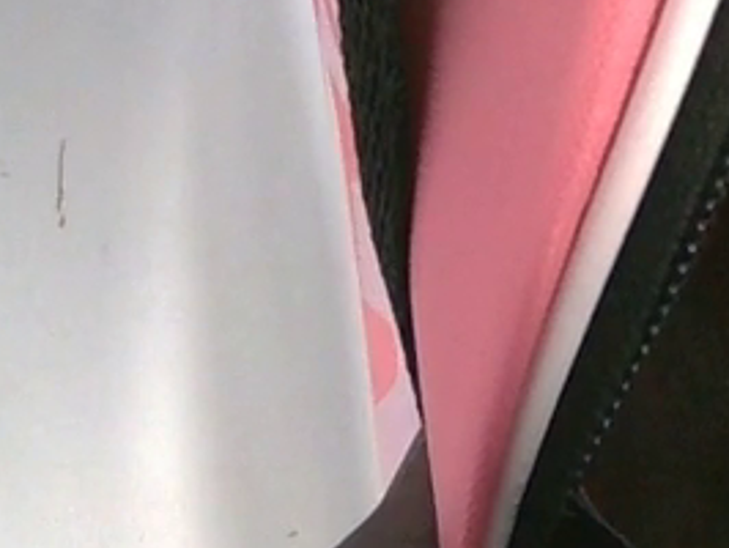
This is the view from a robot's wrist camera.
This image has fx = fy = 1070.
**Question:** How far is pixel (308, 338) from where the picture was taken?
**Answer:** Estimated at 0.320 metres.

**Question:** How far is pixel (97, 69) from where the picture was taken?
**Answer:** Estimated at 0.320 metres.

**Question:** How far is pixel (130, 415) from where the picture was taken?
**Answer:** Estimated at 0.330 metres.

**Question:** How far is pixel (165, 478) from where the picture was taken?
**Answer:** Estimated at 0.330 metres.

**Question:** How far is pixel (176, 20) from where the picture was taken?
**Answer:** Estimated at 0.315 metres.

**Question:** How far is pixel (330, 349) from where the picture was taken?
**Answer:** Estimated at 0.319 metres.

